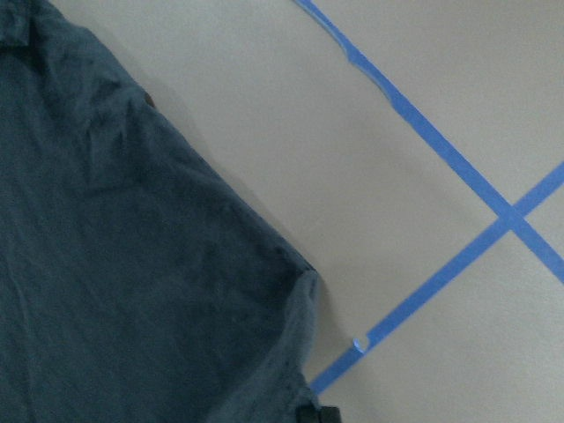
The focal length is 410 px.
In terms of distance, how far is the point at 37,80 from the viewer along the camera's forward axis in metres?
0.291

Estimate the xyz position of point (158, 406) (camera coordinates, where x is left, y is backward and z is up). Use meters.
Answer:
(0.087, -0.284, -0.137)

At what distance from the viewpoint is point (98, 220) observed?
0.290 meters

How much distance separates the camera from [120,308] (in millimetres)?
288

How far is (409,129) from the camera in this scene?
0.865ft

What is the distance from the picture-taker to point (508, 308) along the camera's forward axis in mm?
260

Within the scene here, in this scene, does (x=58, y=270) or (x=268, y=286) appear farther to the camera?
(x=58, y=270)

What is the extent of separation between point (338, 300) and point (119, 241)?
0.159 m

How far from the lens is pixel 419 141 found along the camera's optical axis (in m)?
0.263

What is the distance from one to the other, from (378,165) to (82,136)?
0.205m

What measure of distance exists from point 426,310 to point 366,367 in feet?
0.183

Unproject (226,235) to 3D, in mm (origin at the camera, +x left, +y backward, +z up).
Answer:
(39, -277, -17)

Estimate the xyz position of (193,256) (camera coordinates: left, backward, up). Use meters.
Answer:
(0.062, -0.281, -0.032)

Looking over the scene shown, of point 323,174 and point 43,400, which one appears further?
point 43,400

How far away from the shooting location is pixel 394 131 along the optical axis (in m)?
0.265

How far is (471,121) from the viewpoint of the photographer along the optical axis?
0.848ft

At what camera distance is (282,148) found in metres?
0.277

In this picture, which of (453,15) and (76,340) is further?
(76,340)

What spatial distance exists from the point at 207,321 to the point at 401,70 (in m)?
0.211

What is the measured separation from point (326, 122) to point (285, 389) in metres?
0.167

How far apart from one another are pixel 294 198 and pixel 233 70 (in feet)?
0.321
